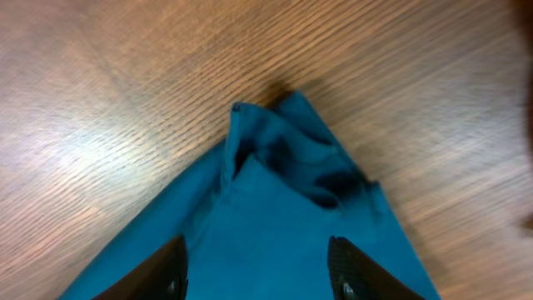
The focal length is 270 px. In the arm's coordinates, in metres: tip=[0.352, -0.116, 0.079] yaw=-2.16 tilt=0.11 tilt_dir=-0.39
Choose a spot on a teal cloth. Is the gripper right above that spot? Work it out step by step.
Teal cloth: pixel (275, 192)
Going straight down, the gripper lands at: (267, 167)
Gap right in the picture: about 0.005 m
Gap up in the picture: about -0.020 m
Picture right, in the arm's axes = (cos(yaw), sin(yaw)) = (cos(-2.16), sin(-2.16)) = (-0.556, -0.831)
Picture up, in the arm's axes = (-sin(yaw), cos(yaw)) = (0.831, -0.556)
Move = gap right * picture right + gap up * picture up = 0.005 * (-0.556, -0.831) + (-0.020) * (0.831, -0.556) = (-0.019, 0.007) m
New position = tip + move = (0.352, -0.116) + (-0.019, 0.007) = (0.333, -0.109) m
Length of the move = sqrt((-0.019)^2 + 0.007^2) = 0.02025 m
Lined up (within 0.02 m)? 0.02025 >= 0.02, so no
